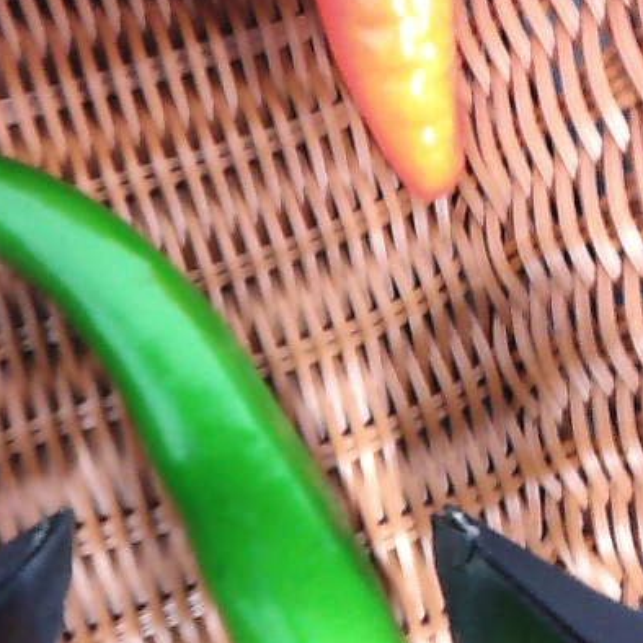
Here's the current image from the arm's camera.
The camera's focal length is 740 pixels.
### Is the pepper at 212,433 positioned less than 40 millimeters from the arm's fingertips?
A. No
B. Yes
B. Yes

